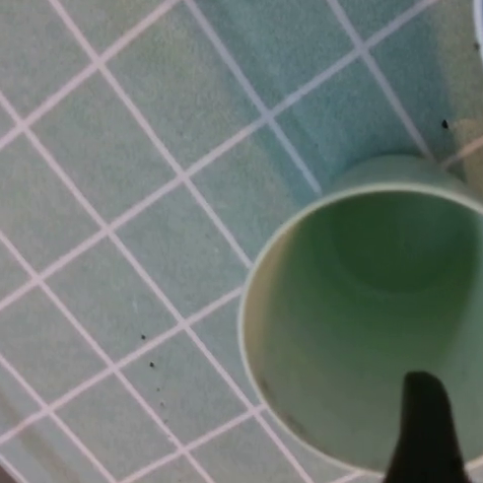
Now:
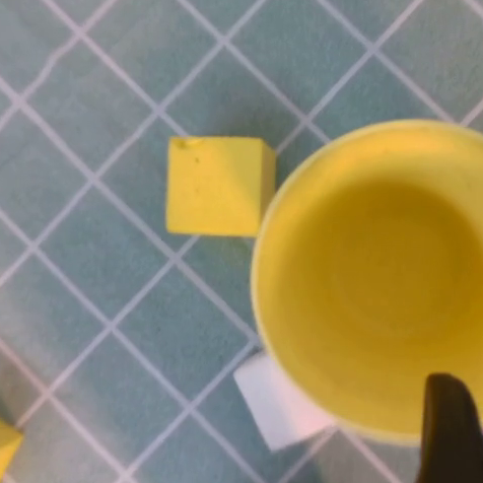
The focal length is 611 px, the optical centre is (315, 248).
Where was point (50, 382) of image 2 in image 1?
out of view
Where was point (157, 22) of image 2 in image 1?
out of view
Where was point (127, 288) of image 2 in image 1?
out of view
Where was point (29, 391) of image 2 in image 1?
out of view
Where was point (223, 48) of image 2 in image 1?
out of view
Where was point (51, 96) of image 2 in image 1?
out of view
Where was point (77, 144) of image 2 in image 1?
out of view
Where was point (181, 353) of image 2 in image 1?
out of view
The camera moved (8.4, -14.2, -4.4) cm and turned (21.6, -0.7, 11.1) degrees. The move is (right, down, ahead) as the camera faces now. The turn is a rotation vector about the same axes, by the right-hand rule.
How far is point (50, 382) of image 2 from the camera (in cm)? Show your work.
Match in image 1: out of view, so can't triangulate
Estimated depth ≈ 23.9 cm
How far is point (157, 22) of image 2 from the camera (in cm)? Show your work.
Match in image 1: out of view, so can't triangulate
Estimated depth ≈ 23.6 cm
